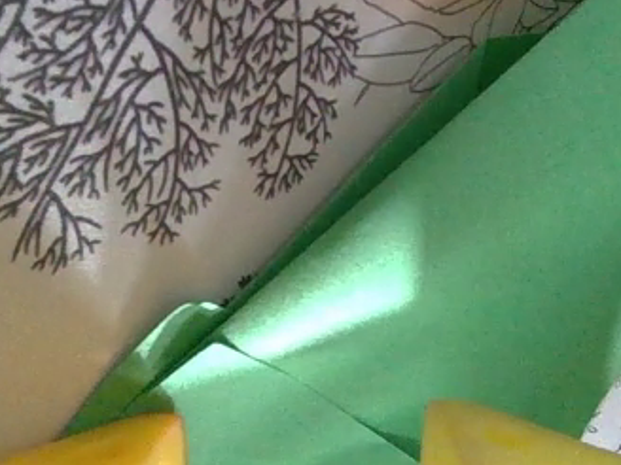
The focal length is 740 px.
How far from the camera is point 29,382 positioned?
0.079m

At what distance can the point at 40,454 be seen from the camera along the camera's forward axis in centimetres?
7.9

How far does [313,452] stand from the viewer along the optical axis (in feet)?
0.347

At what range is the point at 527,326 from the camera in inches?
4.27

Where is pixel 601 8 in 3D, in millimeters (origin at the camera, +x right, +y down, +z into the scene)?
(37, -29, 93)

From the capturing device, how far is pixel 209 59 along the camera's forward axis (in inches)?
2.93

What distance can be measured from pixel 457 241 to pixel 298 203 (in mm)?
22

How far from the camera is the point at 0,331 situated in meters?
0.074

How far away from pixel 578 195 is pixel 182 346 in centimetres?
5.6

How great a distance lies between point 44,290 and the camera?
7.5 centimetres

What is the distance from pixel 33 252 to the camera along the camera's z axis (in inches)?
2.84

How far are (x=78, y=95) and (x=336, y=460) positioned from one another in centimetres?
6.6

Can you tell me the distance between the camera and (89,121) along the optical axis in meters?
0.070

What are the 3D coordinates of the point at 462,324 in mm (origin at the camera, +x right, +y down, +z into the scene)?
(21, 13, 104)

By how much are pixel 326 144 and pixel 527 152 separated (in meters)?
0.027

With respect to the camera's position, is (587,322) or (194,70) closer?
(194,70)

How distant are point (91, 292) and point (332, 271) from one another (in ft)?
0.097

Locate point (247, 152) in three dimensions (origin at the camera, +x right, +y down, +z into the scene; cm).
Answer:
(-0.7, -0.9, 8.3)

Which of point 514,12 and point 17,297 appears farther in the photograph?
point 514,12

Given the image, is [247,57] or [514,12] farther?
[514,12]

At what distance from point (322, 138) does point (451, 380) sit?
4.3 centimetres
